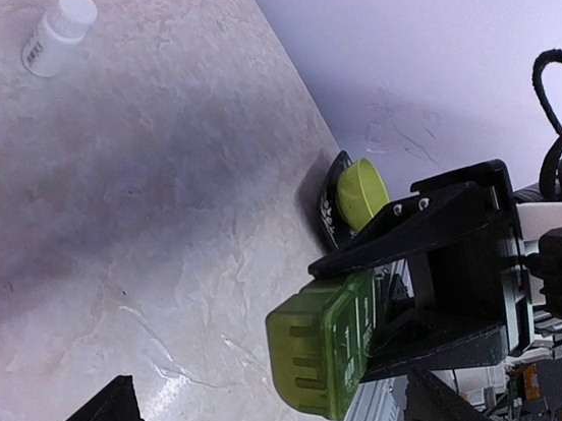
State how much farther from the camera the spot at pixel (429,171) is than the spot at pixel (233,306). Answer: 377 mm.
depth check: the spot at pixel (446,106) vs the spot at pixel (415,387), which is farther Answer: The spot at pixel (446,106).
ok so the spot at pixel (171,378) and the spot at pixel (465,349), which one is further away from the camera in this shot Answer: The spot at pixel (171,378).
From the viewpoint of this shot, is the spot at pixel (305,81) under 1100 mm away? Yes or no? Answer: Yes.
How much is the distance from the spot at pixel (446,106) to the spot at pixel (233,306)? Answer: 534 mm.
